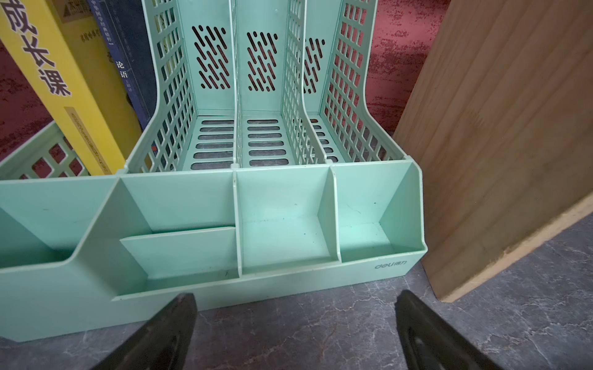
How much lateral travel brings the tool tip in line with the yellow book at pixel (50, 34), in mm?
173 mm left.
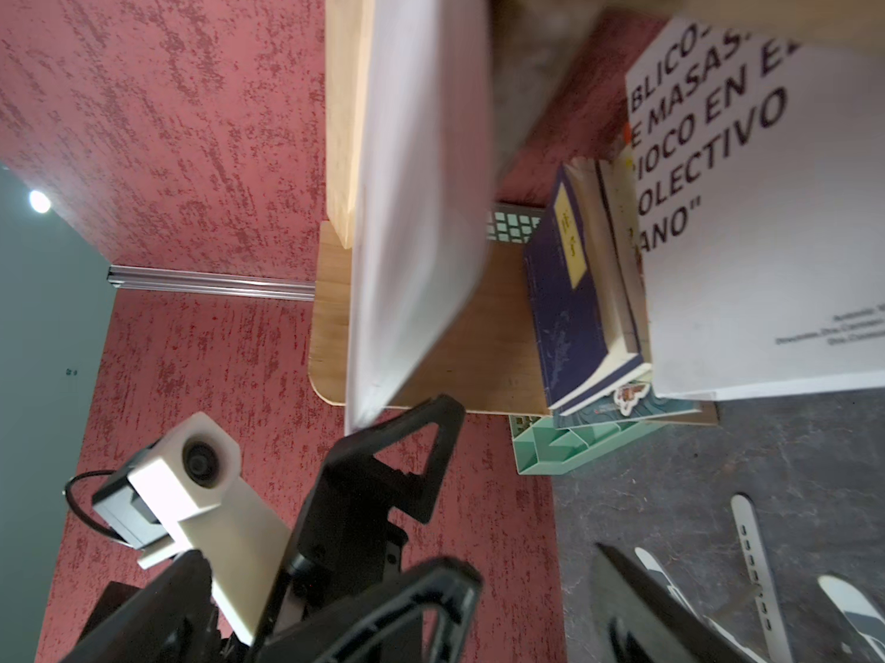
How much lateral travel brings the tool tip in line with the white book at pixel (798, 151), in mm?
177 mm right.
